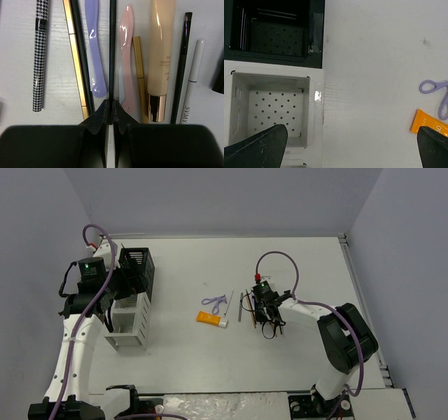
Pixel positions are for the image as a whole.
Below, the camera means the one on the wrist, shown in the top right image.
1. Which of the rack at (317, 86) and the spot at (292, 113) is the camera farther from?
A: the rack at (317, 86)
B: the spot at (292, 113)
B
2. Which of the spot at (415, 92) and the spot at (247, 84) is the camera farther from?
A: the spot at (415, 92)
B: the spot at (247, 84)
A
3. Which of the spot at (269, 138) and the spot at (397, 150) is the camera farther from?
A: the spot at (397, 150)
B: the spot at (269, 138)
A
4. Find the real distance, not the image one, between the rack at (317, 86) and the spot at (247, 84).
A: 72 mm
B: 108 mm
B
